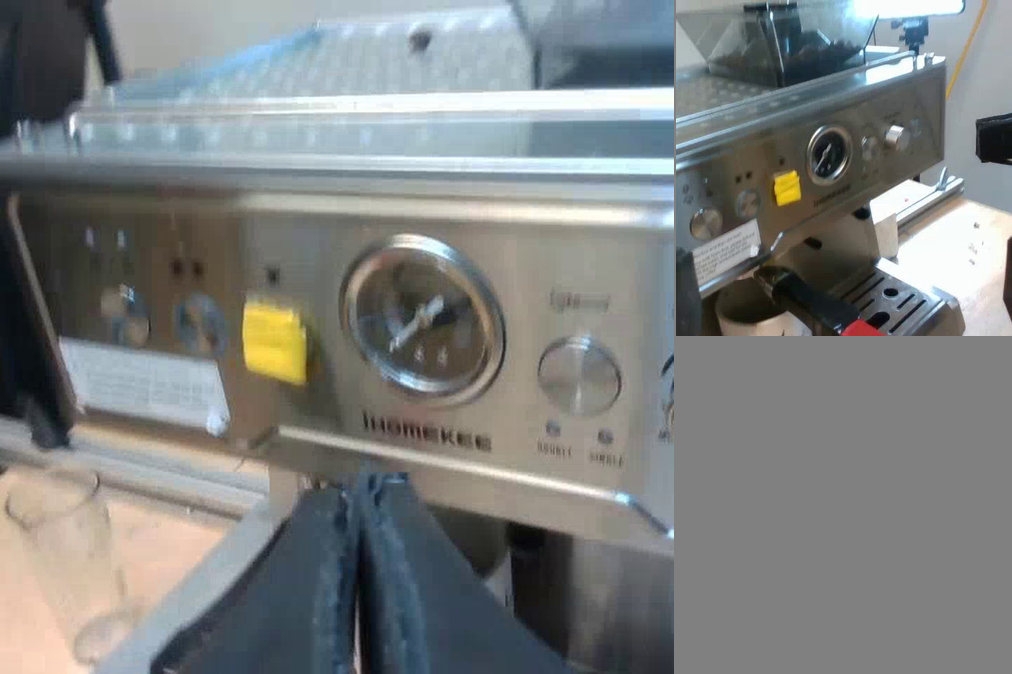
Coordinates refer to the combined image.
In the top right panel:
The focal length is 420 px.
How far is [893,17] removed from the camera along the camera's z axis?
3.790 ft

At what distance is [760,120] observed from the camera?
27.0cm

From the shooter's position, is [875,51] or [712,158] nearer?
[712,158]

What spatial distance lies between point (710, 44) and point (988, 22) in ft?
3.078

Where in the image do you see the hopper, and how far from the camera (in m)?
(779, 42), 0.333 m

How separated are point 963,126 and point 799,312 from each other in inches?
43.56

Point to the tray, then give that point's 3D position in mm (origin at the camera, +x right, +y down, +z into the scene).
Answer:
[901, 298], at (67, 152, 492)

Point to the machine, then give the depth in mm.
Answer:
[751, 151], 267 mm

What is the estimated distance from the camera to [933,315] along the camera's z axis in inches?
18.33

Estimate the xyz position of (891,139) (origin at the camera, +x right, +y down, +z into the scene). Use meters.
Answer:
(0.040, -0.024, 0.355)

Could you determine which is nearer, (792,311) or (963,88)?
(792,311)

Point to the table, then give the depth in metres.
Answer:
(954, 231), 0.722 metres

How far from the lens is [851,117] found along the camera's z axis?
0.326 metres

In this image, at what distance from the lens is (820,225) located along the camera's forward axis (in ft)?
1.072

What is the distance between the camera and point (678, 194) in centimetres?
23.9

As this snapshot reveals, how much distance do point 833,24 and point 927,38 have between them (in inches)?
39.24

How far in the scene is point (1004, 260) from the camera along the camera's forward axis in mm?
638

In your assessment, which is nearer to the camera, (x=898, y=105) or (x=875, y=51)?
(x=898, y=105)

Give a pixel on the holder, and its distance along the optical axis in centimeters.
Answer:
(821, 308), 28.8 centimeters

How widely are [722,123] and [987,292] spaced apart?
458 mm

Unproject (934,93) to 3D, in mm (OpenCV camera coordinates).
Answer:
(83, -68, 393)

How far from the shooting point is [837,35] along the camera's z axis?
0.372 metres
